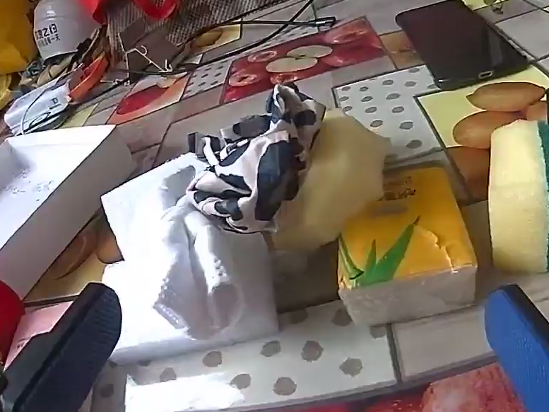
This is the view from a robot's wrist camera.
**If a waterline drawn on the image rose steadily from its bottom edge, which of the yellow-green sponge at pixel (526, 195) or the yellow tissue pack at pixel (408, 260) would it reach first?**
the yellow tissue pack

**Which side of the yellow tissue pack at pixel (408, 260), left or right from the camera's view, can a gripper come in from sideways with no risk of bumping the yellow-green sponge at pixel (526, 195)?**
left

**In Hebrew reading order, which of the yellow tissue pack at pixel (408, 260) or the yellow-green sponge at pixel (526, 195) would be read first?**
the yellow-green sponge

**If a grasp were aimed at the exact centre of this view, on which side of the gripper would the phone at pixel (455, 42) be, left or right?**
right

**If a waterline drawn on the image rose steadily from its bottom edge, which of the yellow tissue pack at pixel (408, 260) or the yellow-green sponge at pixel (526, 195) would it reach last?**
the yellow-green sponge

